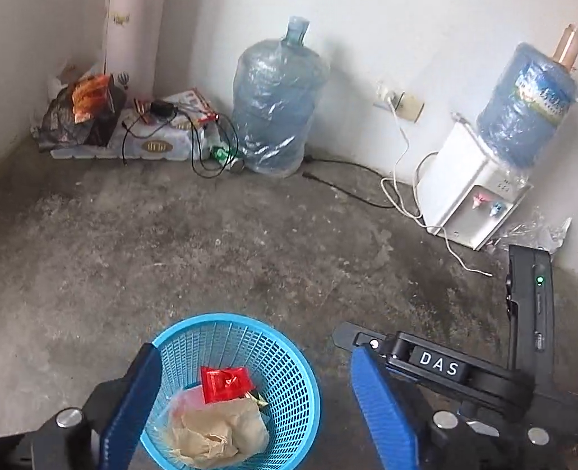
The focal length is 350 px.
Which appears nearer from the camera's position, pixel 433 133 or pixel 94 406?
pixel 94 406

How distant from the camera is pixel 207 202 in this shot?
930mm

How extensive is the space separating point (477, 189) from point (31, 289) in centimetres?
128.9

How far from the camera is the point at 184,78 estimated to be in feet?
3.662

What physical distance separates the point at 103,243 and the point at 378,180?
98.1 centimetres

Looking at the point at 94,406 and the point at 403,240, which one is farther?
the point at 403,240

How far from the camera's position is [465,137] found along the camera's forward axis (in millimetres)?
1033

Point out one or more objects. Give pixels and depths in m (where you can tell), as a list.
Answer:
- red wrapper (223, 382): 0.539 m
- white dispenser (471, 191): 1.032 m
- big water bottle (278, 113)
- blue mesh basket (291, 394)

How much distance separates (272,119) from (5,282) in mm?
834

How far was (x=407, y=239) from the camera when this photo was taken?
3.616ft

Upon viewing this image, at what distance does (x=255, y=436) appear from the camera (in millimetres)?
473

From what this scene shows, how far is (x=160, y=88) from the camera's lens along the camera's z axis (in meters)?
1.138

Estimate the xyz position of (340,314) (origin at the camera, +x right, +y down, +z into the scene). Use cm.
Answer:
(12.5, 19.0, 81.5)

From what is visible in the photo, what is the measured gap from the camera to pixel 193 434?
40.6 centimetres

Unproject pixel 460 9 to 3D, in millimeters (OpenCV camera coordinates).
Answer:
(569, -735, 839)

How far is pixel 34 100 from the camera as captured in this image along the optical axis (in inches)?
34.94

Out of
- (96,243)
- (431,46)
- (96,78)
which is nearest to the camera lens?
(96,243)

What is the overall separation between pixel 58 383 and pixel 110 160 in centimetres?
67.6
